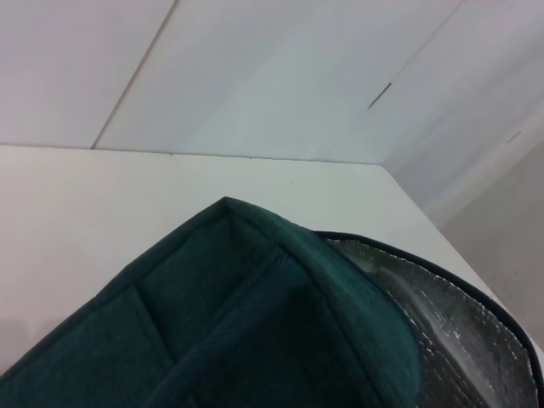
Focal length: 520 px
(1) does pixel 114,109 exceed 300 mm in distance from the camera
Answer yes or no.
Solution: Yes.
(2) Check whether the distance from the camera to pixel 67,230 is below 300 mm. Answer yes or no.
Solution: No.
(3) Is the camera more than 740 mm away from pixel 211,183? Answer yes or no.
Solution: No.
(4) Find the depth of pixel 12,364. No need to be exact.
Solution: About 300 mm.
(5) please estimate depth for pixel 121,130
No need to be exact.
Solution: About 467 mm.
